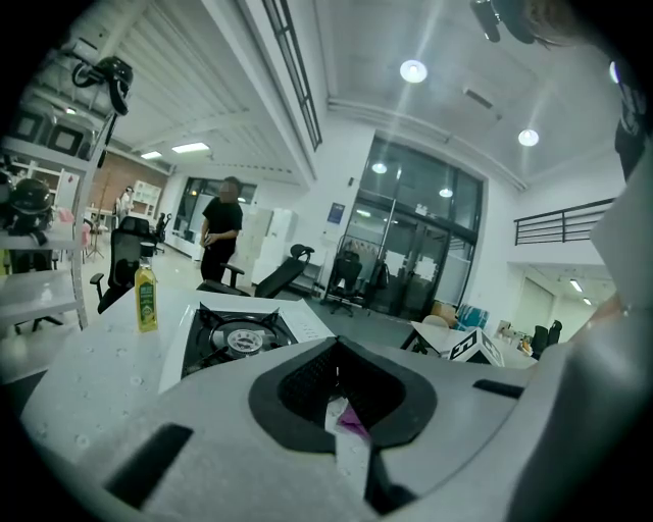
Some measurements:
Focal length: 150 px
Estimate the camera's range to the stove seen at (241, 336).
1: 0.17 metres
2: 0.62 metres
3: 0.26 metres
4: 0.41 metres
3
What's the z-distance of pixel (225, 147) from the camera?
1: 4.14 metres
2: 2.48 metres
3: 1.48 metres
2
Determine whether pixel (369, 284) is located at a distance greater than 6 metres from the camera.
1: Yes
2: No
2
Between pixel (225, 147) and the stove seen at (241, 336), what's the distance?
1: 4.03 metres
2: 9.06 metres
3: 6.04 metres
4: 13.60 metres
1
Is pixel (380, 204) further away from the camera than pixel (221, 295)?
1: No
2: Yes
2
